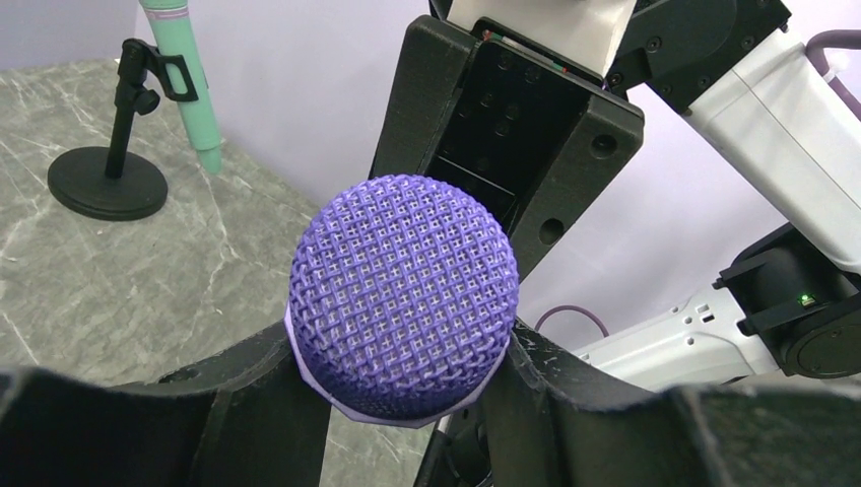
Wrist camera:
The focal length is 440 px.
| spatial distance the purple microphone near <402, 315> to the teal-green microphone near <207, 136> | 0.472 metres |
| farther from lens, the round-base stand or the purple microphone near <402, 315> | The round-base stand |
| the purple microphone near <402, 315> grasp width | 0.045 metres |
